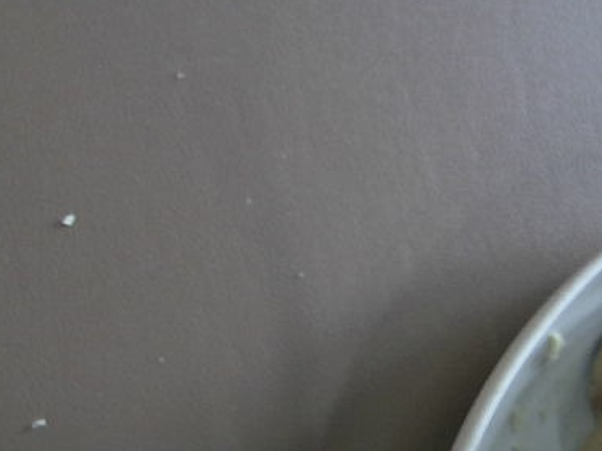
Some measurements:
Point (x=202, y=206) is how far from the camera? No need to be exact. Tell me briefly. 15 cm, roughly.
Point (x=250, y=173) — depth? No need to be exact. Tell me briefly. 15 cm from the camera.
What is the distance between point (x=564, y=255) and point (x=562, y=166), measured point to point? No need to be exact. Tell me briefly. 2 cm
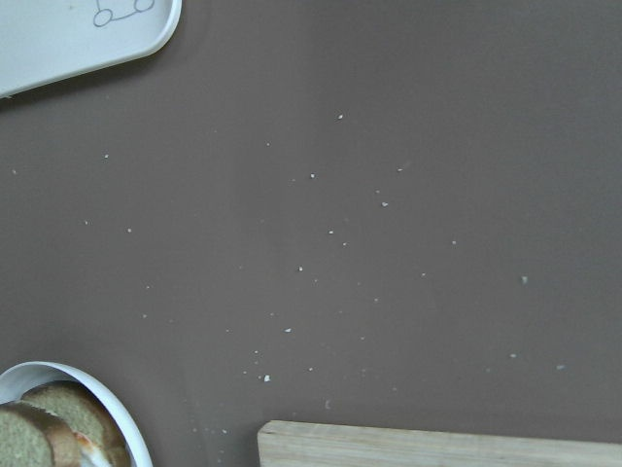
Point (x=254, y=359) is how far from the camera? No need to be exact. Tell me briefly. 30 cm, roughly.
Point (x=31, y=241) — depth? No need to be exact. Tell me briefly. 39 cm from the camera.
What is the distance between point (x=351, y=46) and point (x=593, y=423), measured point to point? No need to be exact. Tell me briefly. 24 cm
